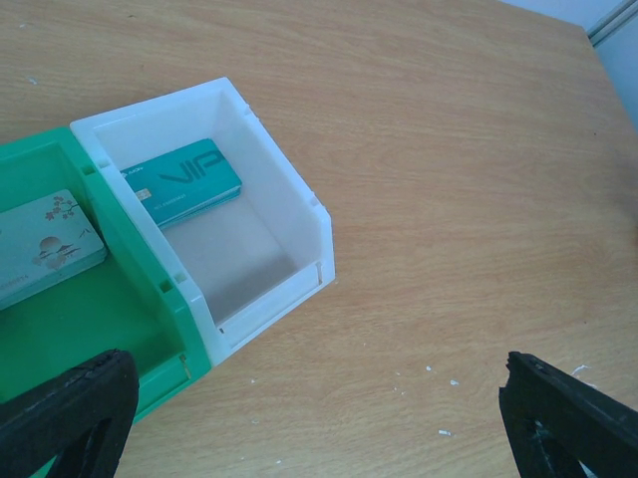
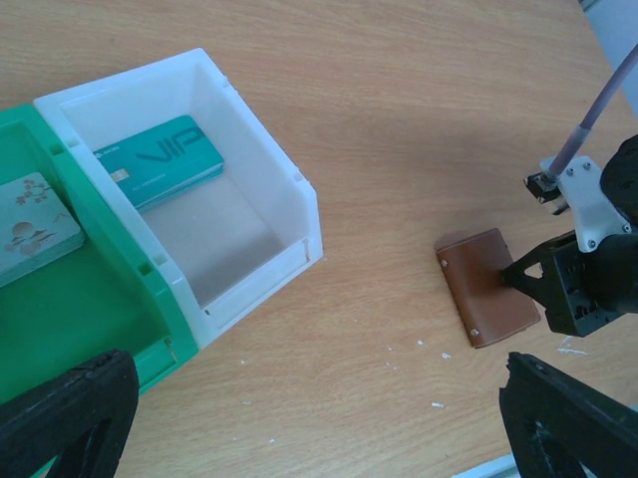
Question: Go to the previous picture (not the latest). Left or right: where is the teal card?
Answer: left

